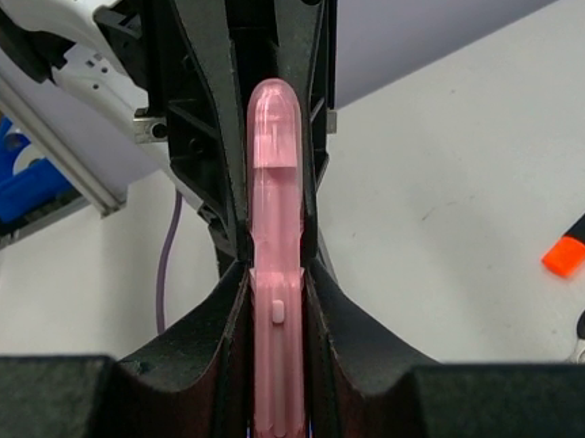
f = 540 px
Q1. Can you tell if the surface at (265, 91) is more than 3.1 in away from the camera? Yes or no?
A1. yes

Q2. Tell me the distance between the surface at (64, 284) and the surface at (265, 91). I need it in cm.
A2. Around 74.2 cm.

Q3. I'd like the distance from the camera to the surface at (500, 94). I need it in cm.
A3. Somewhere near 66.3 cm.

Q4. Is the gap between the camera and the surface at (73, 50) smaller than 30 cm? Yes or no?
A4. no

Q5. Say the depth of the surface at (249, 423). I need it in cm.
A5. Close to 11.5 cm.

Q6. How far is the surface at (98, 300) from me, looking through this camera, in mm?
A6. Approximately 728 mm.

